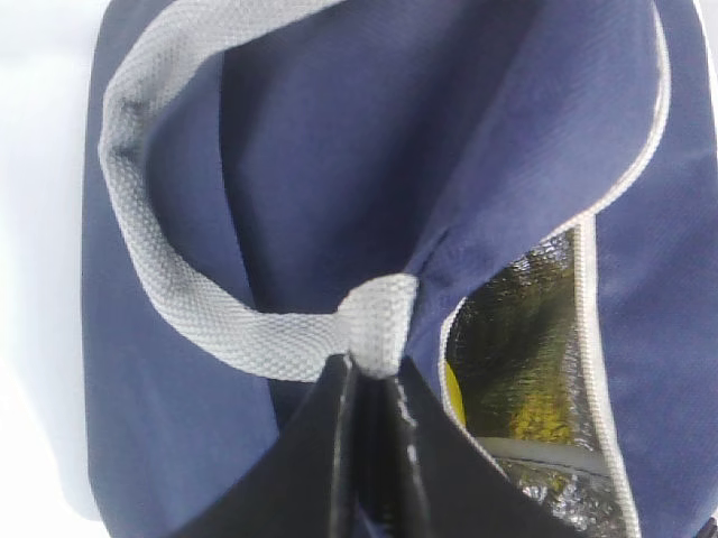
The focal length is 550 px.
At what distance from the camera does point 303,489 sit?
70 mm

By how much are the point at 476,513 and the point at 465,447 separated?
17 mm

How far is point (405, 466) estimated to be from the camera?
0.258 ft

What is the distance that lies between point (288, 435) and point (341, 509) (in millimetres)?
20

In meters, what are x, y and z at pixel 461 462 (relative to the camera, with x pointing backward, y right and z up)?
(-0.077, 0.014, -0.029)

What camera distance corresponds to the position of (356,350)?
0.107 meters

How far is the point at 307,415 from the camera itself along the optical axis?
3.54 inches

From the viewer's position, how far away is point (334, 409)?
0.299 ft

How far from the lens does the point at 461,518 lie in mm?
64

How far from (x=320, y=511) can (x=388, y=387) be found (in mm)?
39

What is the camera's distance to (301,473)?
7.4 centimetres

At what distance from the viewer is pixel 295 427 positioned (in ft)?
0.283

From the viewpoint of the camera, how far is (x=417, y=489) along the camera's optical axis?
7.1 centimetres

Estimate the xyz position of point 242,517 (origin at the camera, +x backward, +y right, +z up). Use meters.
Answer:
(-0.063, -0.013, -0.030)

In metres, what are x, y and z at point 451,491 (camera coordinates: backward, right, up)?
(-0.070, 0.012, -0.030)
